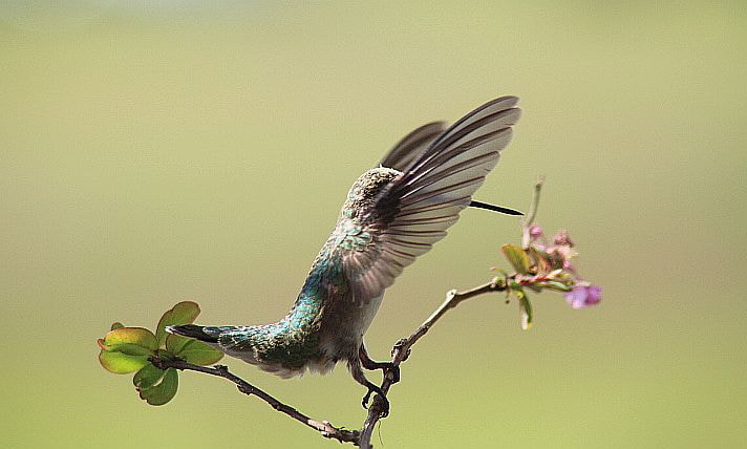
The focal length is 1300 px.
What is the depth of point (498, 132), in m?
0.329
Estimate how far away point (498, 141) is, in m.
0.330
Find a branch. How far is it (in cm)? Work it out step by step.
Location: (263, 397)
Edges: (154, 357), (358, 439)
Size in the image = √((358 - 154)² + (439 - 357)²) = 220 px
Physical size ≈ 5.2 cm
Distance from the camera = focal length · physical size / size in the image = 1300 · 5.2 / 220 = 30.7 cm
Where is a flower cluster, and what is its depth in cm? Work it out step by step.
Location: (546, 269)
Edges: (523, 222), (573, 307)
Size in the image = √((573 - 523)² + (307 - 222)²) = 99 px
Physical size ≈ 2.7 cm
Distance from the camera = focal length · physical size / size in the image = 1300 · 2.7 / 99 = 35.5 cm
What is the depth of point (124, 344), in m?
0.330
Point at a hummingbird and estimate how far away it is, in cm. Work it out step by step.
Location: (374, 248)
Edges: (267, 370), (512, 97)
Size in the image = √((512 - 267)² + (370 - 97)²) = 367 px
Physical size ≈ 10.0 cm
Distance from the camera = focal length · physical size / size in the image = 1300 · 10.0 / 367 = 35.4 cm
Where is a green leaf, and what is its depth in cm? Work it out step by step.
Location: (130, 338)
Edges: (104, 337), (154, 338)
Size in the image = √((154 - 104)² + (338 - 337)²) = 50 px
Physical size ≈ 1.3 cm
Distance from the camera = focal length · physical size / size in the image = 1300 · 1.3 / 50 = 33.8 cm
